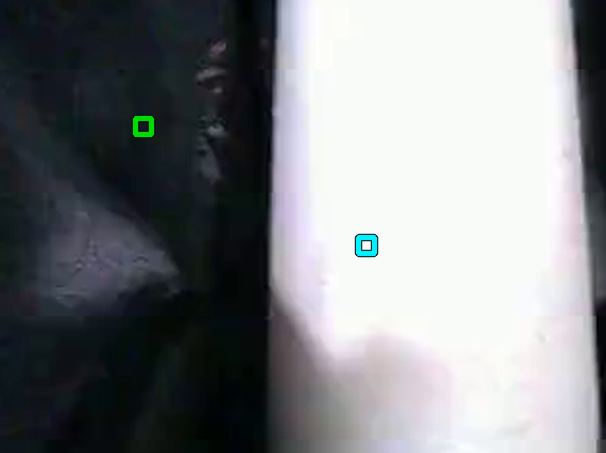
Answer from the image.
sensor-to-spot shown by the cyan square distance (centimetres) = 8.4
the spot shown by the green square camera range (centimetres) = 12.9
